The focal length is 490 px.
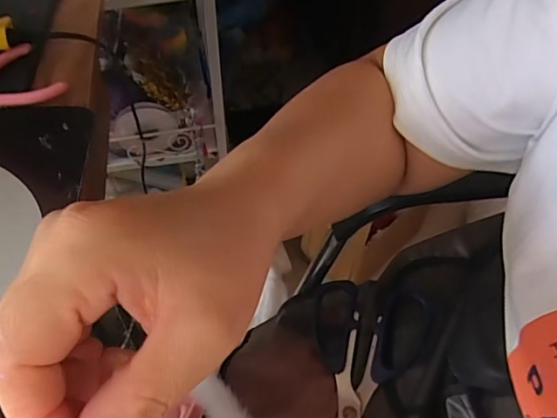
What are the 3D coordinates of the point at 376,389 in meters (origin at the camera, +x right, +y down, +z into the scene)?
(0.075, 0.142, 0.383)

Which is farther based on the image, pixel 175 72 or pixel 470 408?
pixel 175 72

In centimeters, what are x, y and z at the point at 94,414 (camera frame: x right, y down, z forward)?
(-5.3, 5.9, 13.0)

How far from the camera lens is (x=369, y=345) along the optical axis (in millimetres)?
400

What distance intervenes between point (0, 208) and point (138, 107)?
51.4 cm

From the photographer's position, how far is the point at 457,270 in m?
0.440

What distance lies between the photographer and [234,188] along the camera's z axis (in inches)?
7.26

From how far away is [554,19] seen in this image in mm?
244

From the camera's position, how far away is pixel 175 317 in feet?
0.461

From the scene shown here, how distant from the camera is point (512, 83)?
266 millimetres

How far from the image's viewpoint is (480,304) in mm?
367

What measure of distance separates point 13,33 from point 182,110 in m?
0.409

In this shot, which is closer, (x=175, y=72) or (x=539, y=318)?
(x=539, y=318)

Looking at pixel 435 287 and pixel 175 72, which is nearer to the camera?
pixel 435 287

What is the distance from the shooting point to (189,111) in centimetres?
79.7

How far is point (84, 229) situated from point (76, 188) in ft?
0.666

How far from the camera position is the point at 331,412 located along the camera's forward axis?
0.385 m

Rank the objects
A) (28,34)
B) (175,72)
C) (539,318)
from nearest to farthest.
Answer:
(539,318) → (28,34) → (175,72)

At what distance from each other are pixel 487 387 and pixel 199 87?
0.668 m

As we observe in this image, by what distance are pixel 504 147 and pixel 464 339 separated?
13.7 cm

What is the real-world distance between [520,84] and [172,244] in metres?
0.205

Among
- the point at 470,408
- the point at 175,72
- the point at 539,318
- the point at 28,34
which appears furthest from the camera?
the point at 175,72

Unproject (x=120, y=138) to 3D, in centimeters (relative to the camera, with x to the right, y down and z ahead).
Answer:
(-27.2, -11.9, 80.9)
